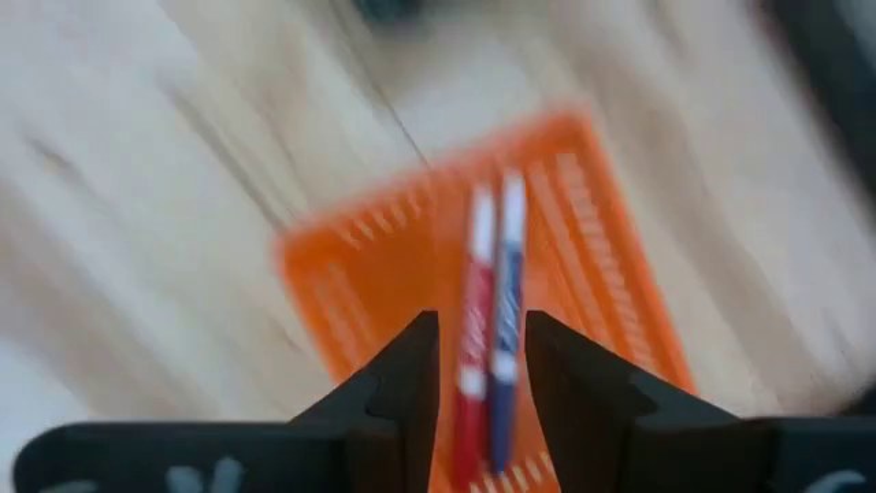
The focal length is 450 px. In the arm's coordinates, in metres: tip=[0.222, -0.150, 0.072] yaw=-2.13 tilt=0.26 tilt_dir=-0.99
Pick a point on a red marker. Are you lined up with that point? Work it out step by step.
Red marker: at (475, 329)
Where the gripper would land: (441, 265)
Error right in the image ~ 0.015 m
Error up in the image ~ -0.027 m
Image right, in the arm's axes = (cos(yaw), sin(yaw)) = (cos(-2.13), sin(-2.13)) = (-0.531, -0.848)
Image up, in the arm's axes = (-sin(yaw), cos(yaw)) = (0.848, -0.531)
Move = error right * image right + error up * image up = 0.015 * (-0.531, -0.848) + (-0.027) * (0.848, -0.531) = (-0.031, 0.002) m
Goal = tip + move = (0.222, -0.150) + (-0.031, 0.002) = (0.191, -0.148) m
Distance to move = sqrt((-0.031)**2 + 0.002**2) = 0.031 m
Lined up (within 0.02 m)? 0.031 >= 0.02, so no
